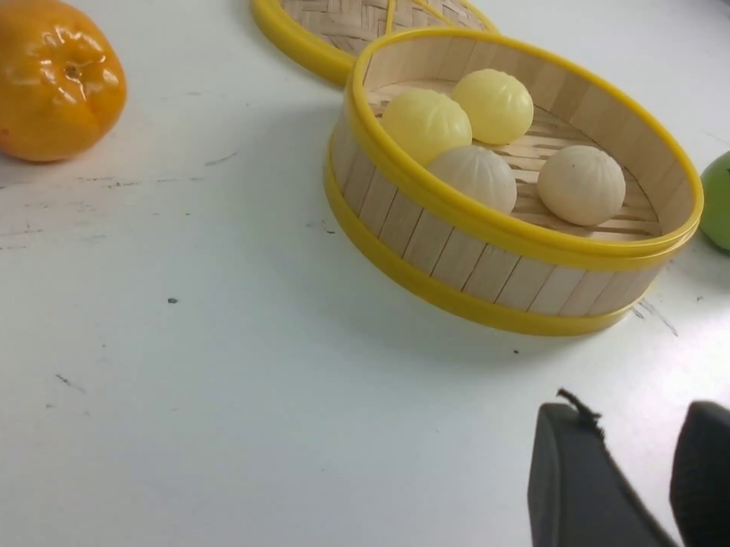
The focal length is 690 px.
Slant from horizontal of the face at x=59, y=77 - 52 degrees
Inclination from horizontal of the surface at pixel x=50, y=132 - 87 degrees
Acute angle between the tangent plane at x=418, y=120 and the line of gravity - 62 degrees
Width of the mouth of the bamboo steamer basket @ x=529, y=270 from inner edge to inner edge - 0.21 m
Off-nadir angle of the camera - 49 degrees
